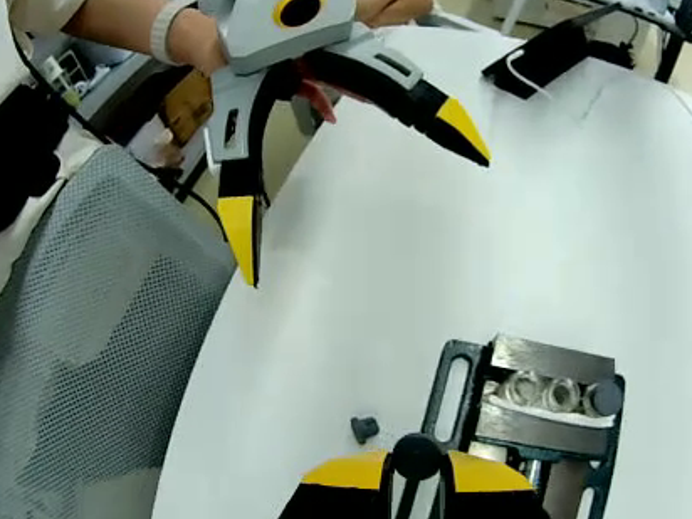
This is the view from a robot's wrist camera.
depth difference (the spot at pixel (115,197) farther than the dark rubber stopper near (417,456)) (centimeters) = 12.0
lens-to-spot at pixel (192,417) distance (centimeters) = 24.1
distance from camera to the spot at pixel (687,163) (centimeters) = 26.8
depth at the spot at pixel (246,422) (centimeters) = 23.2
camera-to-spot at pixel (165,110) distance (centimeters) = 129.7
